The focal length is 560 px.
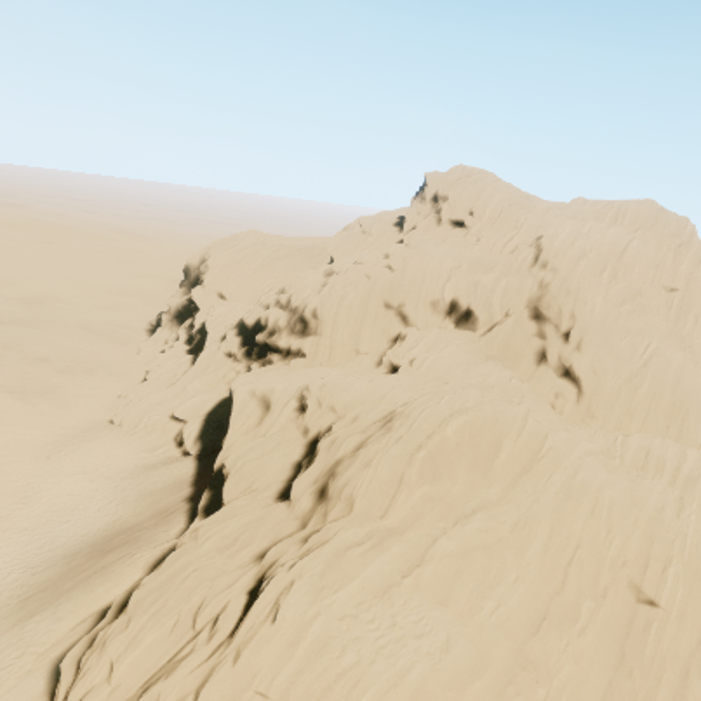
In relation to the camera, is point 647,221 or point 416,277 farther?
point 647,221

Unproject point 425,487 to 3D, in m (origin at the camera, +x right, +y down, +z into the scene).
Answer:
(3.28, 5.67, 23.84)

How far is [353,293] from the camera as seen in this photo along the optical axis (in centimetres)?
4261

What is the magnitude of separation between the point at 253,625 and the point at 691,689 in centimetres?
1803

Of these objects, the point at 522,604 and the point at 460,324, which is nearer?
the point at 522,604

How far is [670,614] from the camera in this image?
24.3 metres

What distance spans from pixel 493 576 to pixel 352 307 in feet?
79.2

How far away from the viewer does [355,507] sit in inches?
912

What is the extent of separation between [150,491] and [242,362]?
14.2 metres

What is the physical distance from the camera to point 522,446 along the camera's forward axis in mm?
27369

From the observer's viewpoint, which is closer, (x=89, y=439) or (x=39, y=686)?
(x=39, y=686)

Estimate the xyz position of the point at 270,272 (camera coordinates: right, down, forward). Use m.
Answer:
(-8.91, -9.38, 66.26)

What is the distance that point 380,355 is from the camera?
41.4 metres

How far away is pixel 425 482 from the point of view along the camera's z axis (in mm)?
23943

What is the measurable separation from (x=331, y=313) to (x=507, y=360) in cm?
1359

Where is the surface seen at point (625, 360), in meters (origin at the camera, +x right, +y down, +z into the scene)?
(18.93, 0.72, 36.17)

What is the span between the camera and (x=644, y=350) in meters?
36.6

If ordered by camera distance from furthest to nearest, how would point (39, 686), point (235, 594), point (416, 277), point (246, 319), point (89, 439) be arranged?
point (246, 319), point (89, 439), point (416, 277), point (39, 686), point (235, 594)

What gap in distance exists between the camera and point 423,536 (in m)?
22.4

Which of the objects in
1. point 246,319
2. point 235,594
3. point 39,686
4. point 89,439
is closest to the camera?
point 235,594

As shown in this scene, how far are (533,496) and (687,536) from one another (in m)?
8.26

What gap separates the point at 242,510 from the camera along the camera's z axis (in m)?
27.9

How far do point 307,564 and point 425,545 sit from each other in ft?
15.0
